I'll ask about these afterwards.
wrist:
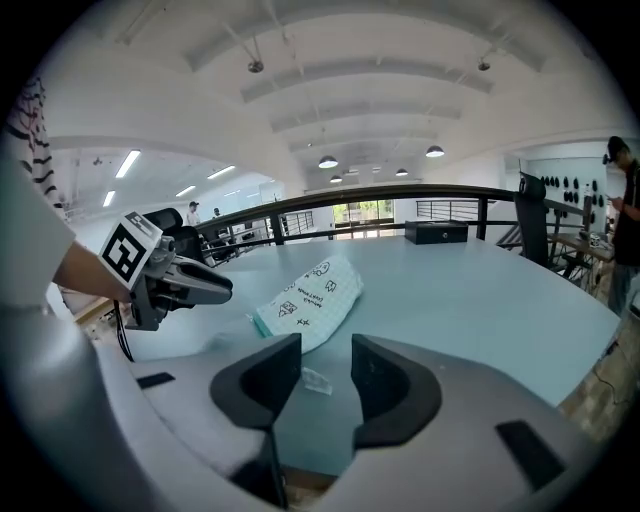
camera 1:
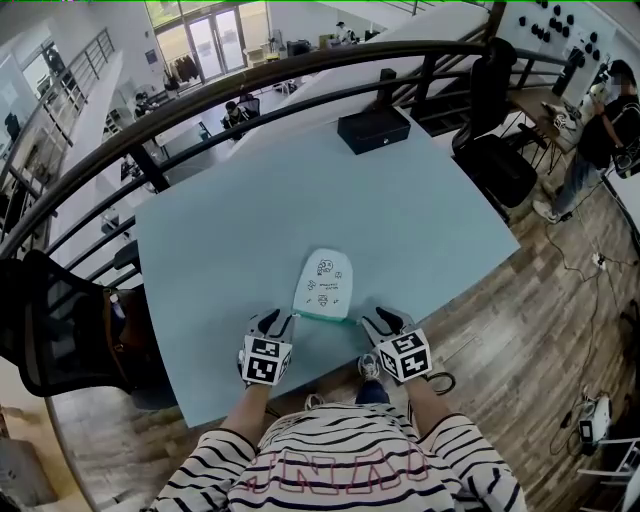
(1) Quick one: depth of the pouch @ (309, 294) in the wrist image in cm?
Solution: 23.6 cm
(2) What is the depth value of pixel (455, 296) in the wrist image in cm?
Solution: 22.7 cm
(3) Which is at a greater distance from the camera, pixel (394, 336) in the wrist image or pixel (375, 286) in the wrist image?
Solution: Pixel (375, 286) in the wrist image
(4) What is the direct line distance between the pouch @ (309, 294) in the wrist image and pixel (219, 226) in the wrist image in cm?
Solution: 111.1 cm
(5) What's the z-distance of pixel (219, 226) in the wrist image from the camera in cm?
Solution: 99.7 cm
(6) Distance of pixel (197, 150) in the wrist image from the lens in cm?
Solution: 186.7 cm
